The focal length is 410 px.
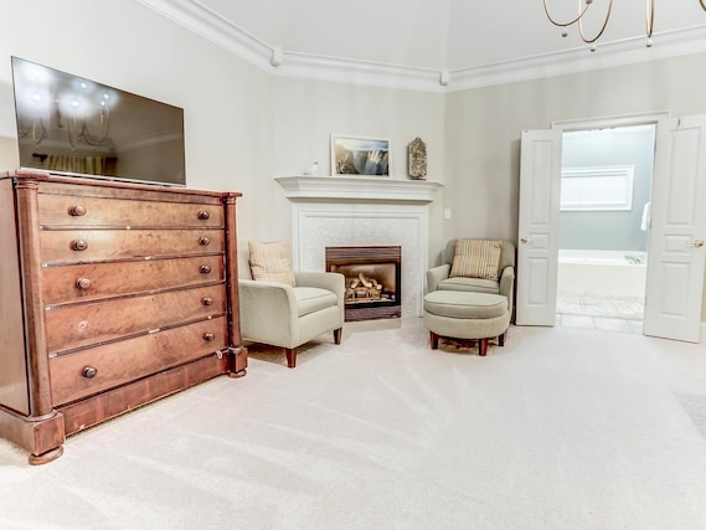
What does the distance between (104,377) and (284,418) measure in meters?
0.94

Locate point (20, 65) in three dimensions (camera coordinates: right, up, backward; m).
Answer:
(-1.57, 0.95, -1.98)

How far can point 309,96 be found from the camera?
4.27 metres

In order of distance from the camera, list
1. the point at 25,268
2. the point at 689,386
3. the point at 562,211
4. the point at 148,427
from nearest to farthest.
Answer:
the point at 25,268
the point at 148,427
the point at 689,386
the point at 562,211

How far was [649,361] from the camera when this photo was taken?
308 centimetres

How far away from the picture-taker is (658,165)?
12.1ft

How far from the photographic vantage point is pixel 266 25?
12.3 ft

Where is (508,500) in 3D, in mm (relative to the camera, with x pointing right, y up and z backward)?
(599, -907, -1543)

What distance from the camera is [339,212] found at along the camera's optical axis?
4.40 meters

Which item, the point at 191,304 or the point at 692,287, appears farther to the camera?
the point at 692,287

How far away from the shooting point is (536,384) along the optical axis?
267 cm

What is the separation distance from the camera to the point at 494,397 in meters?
2.47

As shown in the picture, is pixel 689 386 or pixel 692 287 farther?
pixel 692 287

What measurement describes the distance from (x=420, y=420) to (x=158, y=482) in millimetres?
1266

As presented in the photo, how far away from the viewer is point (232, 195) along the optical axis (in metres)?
2.79

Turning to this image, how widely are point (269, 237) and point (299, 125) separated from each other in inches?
47.9

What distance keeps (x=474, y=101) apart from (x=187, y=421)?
423 cm

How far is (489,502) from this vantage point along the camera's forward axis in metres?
1.54

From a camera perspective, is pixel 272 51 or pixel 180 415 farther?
pixel 272 51

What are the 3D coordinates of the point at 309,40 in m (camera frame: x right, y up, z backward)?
(-0.43, 2.23, -4.05)

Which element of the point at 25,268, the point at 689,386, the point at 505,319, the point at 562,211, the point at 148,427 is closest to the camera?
the point at 25,268

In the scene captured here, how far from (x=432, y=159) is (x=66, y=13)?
3.47 m

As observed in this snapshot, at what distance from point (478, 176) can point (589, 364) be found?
7.85ft
